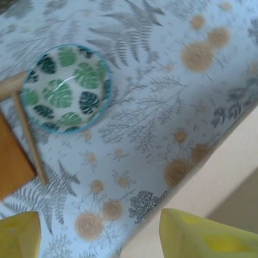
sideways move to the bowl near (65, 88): 1.9 inches left
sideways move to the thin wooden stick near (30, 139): 4.0 inches left
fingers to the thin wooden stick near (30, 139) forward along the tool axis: 9.7 inches
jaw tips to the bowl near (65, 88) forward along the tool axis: 11.2 inches
